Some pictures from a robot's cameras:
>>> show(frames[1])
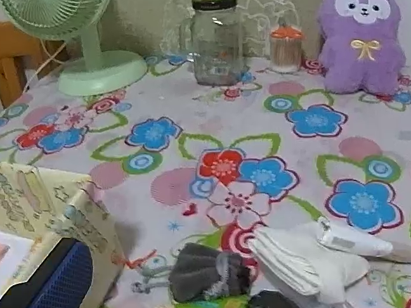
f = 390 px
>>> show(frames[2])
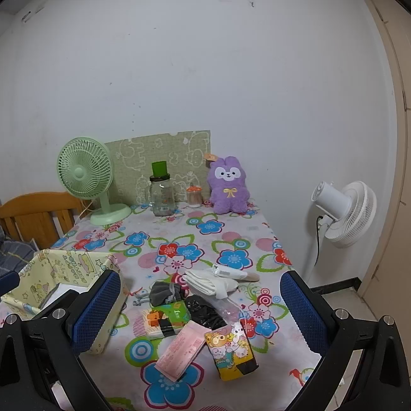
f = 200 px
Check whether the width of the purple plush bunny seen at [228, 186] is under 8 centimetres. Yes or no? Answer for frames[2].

no

